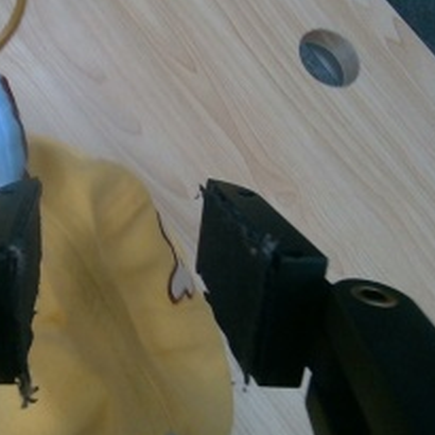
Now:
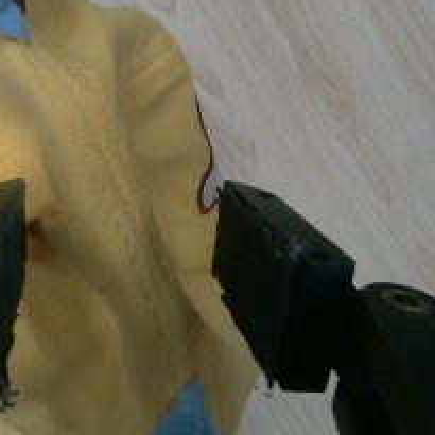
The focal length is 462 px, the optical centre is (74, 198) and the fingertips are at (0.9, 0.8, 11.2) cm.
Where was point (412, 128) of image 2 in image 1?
[351, 208]
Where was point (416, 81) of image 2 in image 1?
[347, 169]
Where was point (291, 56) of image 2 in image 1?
[241, 159]
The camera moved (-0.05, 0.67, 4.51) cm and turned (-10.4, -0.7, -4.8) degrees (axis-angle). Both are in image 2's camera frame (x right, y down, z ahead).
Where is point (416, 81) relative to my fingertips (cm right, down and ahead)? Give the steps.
Match in image 1: (347, 169)
Lens distortion: small
Without the rotation = (347, 169) rotated by (10.4, 0.7, 4.8) degrees = (366, 107)
Parallax in x = 366 - 416 = -50 px
Pixels from centre = 366 - 74 = 292 px
Depth = (focal length · move right - pixels from centre · move ahead) / parallax = (462 · (-0.05) - 292 · 4.51) / (-50) = (-23.1 - 1316.92) / (-50) = -1340.02 / (-50) = 26.8 cm
Right of the camera ≈ 20.1 cm
Down from the camera ≈ -6.8 cm
Offset = (right, down, depth) - fingertips = (20.1, -6.8, 26.8) - (0.9, 0.8, 11.2) = (19.2, -7.6, 15.6) cm
If I closed now, would that point be between the fingertips? no
